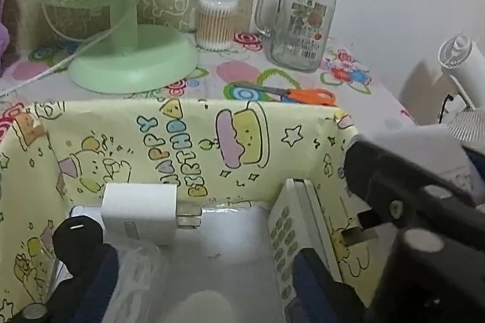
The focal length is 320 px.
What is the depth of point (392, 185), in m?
0.07
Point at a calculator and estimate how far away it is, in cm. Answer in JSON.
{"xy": [295, 230], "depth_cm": 17.5}
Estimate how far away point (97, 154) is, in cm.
18.5
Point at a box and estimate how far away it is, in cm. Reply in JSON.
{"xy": [303, 122], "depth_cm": 17.8}
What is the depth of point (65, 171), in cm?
19.3
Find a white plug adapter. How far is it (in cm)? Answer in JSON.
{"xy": [143, 214], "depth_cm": 18.1}
